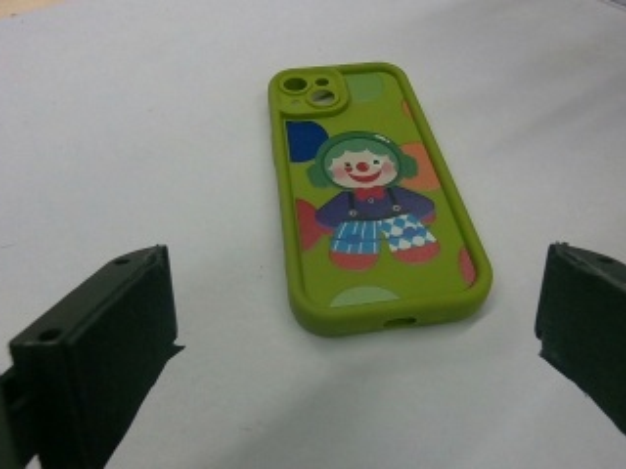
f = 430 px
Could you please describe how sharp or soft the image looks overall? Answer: Slightly soft and grainy
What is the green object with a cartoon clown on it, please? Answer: A phone case
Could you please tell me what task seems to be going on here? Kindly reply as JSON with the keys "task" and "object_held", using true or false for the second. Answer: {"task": "gripper approaching a phone case, likely to pick it up", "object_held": false}
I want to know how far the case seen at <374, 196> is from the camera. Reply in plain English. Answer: In camera coordinates, the case seen at <374, 196> has a depth of 7.1 inches.
